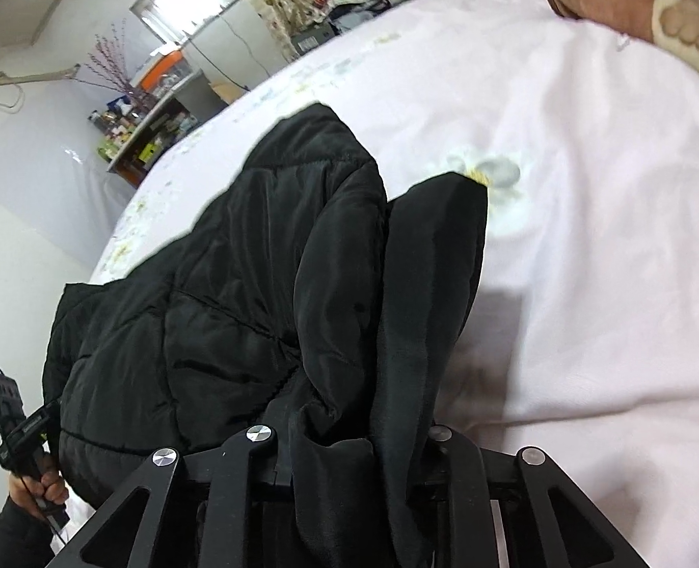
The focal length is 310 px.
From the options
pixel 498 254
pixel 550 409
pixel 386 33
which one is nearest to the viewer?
pixel 550 409

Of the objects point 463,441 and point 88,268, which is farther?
point 88,268

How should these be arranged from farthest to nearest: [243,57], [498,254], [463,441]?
1. [243,57]
2. [498,254]
3. [463,441]

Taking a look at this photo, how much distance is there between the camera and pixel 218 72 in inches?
59.31

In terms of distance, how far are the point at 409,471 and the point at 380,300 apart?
5.4 cm

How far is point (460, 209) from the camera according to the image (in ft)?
0.341

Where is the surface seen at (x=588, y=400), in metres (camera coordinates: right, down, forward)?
(0.129, 0.061, 0.122)

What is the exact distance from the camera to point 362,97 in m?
0.426

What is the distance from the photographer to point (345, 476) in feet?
0.224

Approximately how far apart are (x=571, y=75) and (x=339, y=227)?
14.12 inches

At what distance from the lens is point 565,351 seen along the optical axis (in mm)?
137

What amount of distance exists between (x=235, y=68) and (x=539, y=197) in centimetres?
204.7

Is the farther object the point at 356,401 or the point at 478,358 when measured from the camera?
the point at 478,358

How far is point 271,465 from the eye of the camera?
0.071m

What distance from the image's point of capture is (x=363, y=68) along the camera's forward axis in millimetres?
511

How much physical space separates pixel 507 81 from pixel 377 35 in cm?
54.8

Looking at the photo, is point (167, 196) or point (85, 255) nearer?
point (167, 196)

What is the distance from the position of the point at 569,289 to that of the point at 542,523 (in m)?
0.151

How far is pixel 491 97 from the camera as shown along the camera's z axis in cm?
27.8

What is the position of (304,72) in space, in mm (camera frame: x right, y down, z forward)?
(-123, -586, 710)

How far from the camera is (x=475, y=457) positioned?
0.067 m

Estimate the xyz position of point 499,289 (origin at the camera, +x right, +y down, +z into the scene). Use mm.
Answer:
(96, 3, 182)

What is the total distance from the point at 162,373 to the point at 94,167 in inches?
78.90
